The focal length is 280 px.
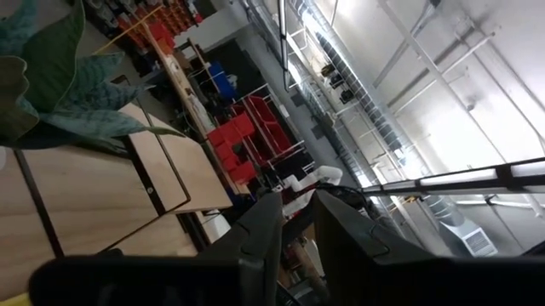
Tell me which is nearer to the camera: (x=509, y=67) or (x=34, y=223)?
(x=34, y=223)

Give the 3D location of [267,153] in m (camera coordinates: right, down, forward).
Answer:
(-0.101, -0.029, 4.167)

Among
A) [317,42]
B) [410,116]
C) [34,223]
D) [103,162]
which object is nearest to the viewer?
[34,223]

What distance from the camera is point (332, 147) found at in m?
4.929

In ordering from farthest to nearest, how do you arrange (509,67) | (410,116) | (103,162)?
(410,116)
(509,67)
(103,162)

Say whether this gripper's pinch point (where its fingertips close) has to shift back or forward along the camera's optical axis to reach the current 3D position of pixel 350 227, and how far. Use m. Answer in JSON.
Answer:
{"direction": "back", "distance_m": 0.037}

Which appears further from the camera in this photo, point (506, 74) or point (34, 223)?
point (506, 74)

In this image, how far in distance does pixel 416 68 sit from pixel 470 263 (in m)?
3.611

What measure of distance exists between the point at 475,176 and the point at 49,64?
97.96 inches

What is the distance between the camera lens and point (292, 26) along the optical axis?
4.767m

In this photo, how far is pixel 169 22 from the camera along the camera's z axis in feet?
13.635

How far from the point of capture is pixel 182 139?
619 mm

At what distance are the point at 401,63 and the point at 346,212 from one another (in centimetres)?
372.7

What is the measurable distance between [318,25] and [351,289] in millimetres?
4520

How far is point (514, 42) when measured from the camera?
2.102m

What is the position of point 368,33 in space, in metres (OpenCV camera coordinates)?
(1.217, -1.584, 3.558)

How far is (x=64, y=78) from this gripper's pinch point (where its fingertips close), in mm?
216

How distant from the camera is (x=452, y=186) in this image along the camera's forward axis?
2.334 metres

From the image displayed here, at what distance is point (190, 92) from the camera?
8.856 ft

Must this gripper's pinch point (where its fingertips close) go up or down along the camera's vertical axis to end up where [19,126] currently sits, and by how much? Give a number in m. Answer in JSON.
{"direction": "up", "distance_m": 0.040}

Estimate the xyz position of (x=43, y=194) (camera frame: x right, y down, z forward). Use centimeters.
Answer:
(-32.5, 5.5, 38.3)

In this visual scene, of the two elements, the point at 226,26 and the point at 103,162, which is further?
the point at 226,26

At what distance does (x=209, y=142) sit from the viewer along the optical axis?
236.6 centimetres

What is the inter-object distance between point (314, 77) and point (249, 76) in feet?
3.754

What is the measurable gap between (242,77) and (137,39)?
1.841m

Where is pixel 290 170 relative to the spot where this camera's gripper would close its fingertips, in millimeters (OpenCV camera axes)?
(237, 211, 4099)

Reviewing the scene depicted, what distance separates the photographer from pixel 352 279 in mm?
68
